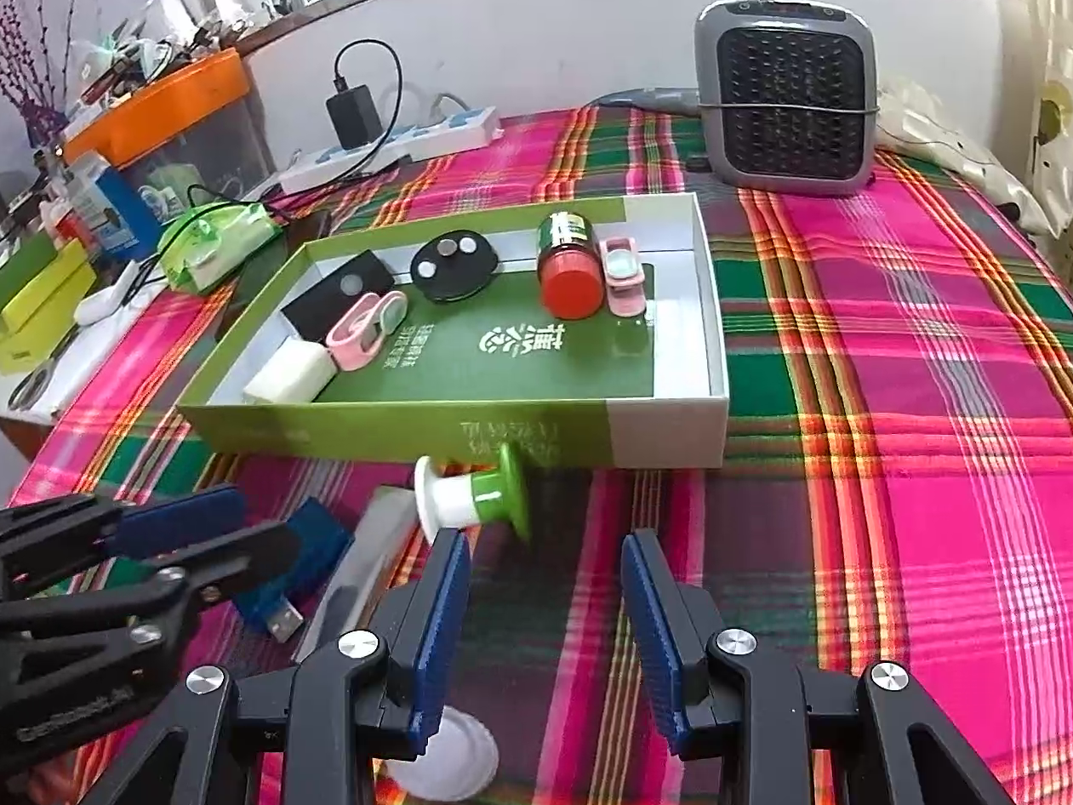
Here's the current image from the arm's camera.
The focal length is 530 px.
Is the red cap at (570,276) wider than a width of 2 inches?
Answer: no
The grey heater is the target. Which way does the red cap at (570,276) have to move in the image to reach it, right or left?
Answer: right
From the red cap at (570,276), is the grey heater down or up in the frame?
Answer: up
